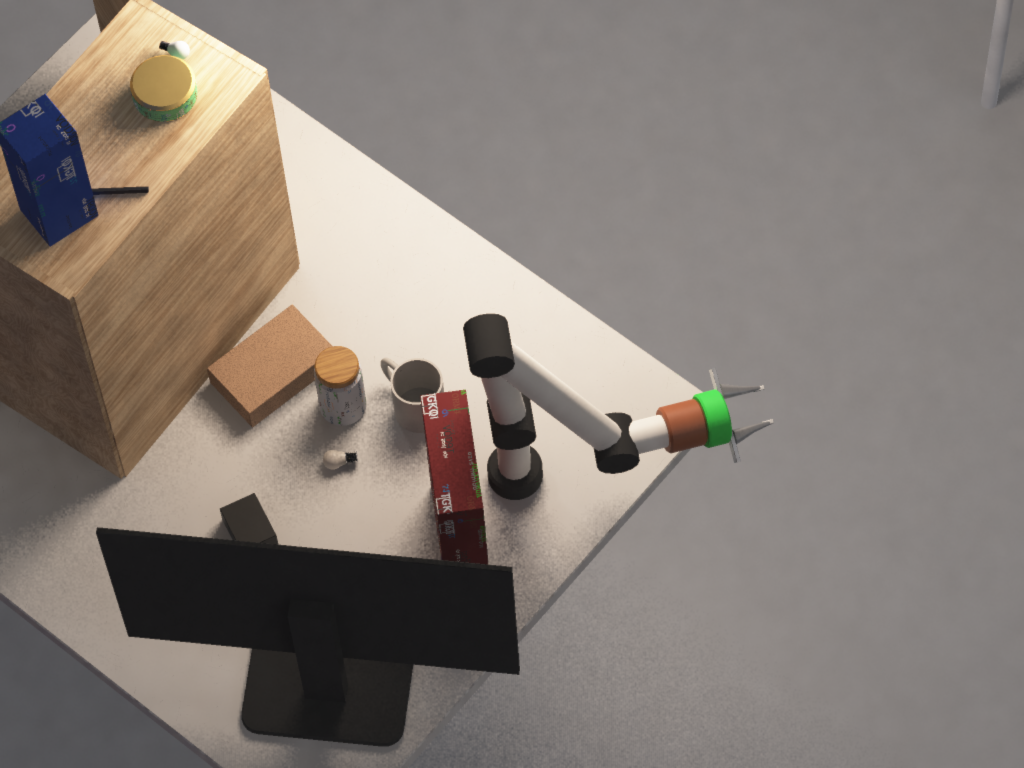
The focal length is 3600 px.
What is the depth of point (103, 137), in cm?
466.3
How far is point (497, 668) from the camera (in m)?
4.73
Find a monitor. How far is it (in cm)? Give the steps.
Position in the image: (316, 624)
Edges: (125, 625), (519, 663)
Apparent span = √((519 - 125)² + (663 - 625)²) = 396 px
Actual span ≈ 52.4 cm
Distance = focal length · actual span / apparent span = 3600 · 52.4 / 396 = 476.4 cm
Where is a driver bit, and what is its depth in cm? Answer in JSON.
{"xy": [120, 190], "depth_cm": 461.6}
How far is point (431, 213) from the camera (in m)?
5.19
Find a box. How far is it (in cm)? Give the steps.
Position in the image: (454, 477)
Edges: (431, 483), (478, 476)
Apparent span = √((478 - 431)² + (483 - 476)²) = 48 px
Actual span ≈ 6.1 cm
Distance = focal length · actual span / apparent span = 3600 · 6.1 / 48 = 457.5 cm
